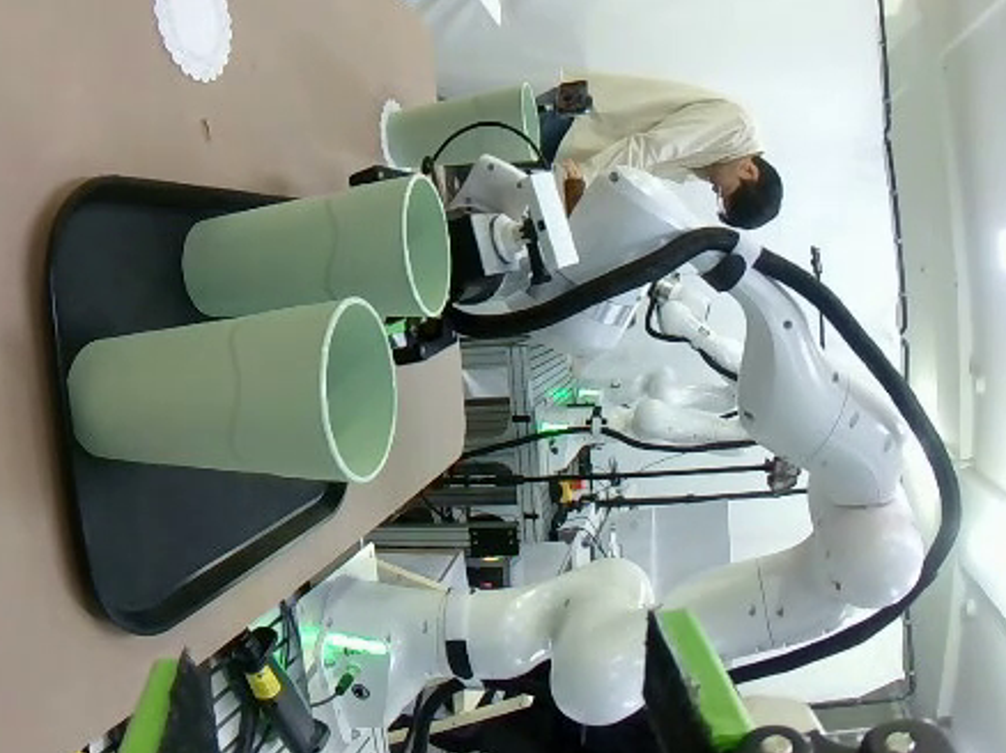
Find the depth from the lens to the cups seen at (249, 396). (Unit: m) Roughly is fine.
around 0.36 m
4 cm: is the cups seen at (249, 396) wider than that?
yes
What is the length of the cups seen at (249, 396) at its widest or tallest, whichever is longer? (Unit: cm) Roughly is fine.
around 17 cm
